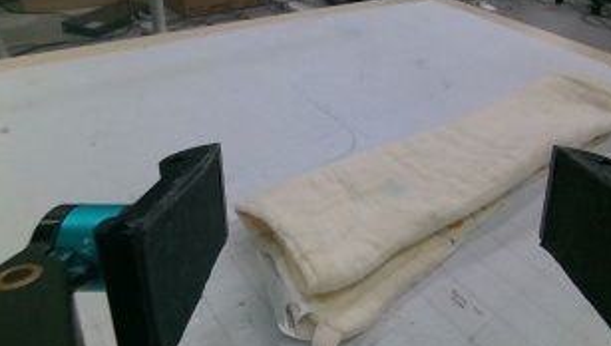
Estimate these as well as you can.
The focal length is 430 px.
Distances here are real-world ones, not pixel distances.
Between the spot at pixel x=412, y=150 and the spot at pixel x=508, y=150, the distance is six centimetres.
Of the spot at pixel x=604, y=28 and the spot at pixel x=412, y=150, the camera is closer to the spot at pixel x=412, y=150.
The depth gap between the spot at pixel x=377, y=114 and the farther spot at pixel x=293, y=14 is twenty-one centimetres.
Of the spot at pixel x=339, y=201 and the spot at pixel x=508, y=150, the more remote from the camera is the spot at pixel x=508, y=150.
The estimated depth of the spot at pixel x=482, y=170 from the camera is twenty-four centimetres.
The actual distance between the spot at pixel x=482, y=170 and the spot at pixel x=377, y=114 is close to eleven centimetres.
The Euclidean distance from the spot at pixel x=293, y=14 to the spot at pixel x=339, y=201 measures thirty-eight centimetres.
